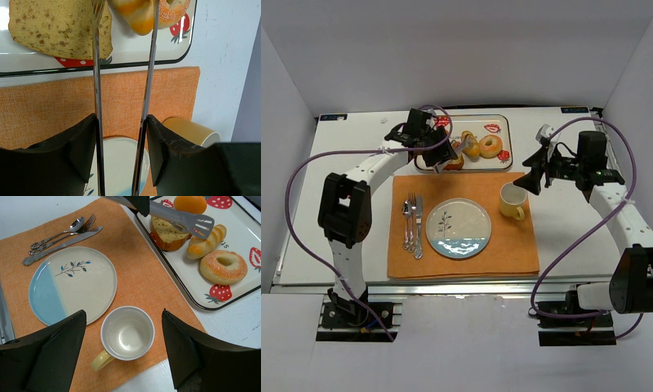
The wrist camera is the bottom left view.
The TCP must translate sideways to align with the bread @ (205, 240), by 17.3 centimetres to the right.
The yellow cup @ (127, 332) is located 18.6 centimetres from the end effector's fingertips.
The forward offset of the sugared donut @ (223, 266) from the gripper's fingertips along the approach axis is 18.6 centimetres.
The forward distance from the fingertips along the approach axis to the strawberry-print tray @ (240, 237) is 29.6 centimetres.
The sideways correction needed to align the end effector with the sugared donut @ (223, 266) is 20.6 centimetres to the right.
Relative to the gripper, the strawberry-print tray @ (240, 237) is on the right.
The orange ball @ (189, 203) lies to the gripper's right.
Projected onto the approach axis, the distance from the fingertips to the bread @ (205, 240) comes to 24.0 centimetres.
